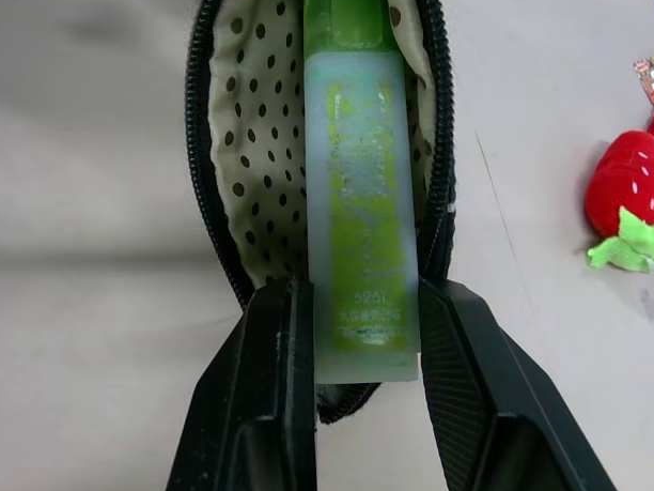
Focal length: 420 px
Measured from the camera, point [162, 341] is 17.1 centimeters away.
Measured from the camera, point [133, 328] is 16.7 centimeters away.
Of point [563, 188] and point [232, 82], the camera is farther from point [563, 188].
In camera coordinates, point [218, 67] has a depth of 8.8 centimeters.
